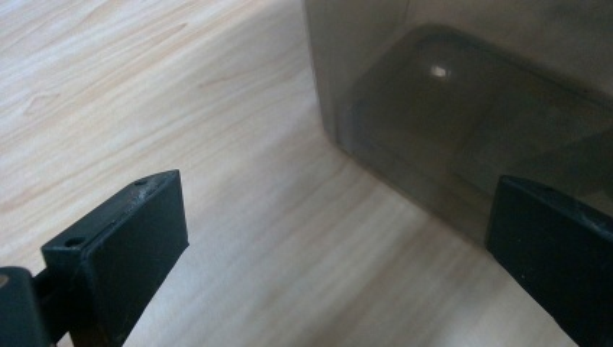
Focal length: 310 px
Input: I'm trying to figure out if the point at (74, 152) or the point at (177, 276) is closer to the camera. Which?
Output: The point at (177, 276)
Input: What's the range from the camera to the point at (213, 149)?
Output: Around 16.6 cm
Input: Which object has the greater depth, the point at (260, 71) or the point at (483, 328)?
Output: The point at (260, 71)
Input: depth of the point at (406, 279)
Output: Around 13.3 cm
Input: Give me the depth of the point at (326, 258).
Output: Around 13.8 cm
